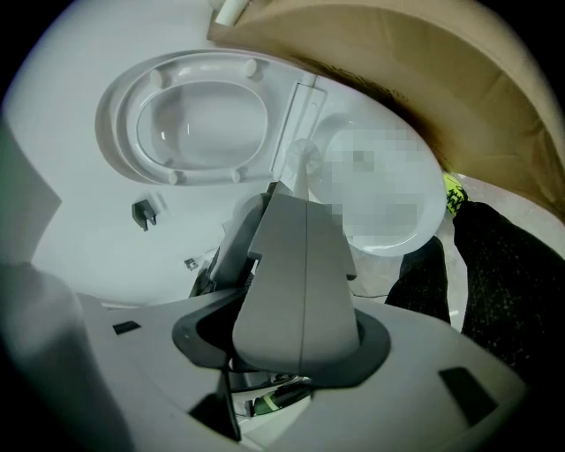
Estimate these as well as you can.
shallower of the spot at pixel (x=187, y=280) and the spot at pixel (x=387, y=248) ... the spot at pixel (x=387, y=248)
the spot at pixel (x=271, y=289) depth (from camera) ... 2.6 inches
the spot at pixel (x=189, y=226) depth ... 41.5 inches
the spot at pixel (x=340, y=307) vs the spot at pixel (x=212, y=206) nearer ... the spot at pixel (x=340, y=307)
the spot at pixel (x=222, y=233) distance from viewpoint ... 41.9 inches
